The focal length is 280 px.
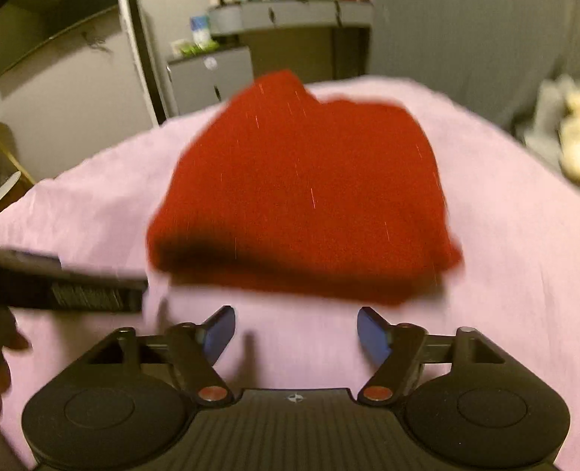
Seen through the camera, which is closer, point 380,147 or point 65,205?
point 380,147

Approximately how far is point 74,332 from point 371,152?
278 millimetres

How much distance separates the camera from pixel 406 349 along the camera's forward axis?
75 mm

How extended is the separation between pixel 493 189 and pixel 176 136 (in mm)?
458

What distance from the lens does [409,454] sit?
0.116 feet

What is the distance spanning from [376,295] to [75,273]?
17.7cm

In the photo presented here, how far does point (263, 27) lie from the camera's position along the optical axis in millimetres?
1075

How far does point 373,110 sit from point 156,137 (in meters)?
0.35

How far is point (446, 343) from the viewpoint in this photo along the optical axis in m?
0.08

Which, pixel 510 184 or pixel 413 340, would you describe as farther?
pixel 510 184

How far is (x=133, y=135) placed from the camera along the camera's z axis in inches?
59.58

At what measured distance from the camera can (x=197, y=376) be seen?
0.206 ft

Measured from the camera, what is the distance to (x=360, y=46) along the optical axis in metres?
1.43

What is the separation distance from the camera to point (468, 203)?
9.81 inches

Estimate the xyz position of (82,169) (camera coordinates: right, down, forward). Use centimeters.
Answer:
(-37.2, -12.1, 38.8)

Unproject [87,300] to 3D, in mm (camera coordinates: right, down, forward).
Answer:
(-96, 30, 103)

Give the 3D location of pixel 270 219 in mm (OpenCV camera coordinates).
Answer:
(-12, -10, 166)

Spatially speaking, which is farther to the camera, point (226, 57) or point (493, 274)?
point (226, 57)

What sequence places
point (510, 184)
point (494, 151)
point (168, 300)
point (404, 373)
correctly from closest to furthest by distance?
point (404, 373) → point (168, 300) → point (510, 184) → point (494, 151)

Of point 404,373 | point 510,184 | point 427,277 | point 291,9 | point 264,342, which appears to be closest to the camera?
point 404,373

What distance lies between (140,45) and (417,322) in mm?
1544

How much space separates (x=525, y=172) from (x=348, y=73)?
172.3 cm

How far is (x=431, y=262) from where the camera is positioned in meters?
0.15
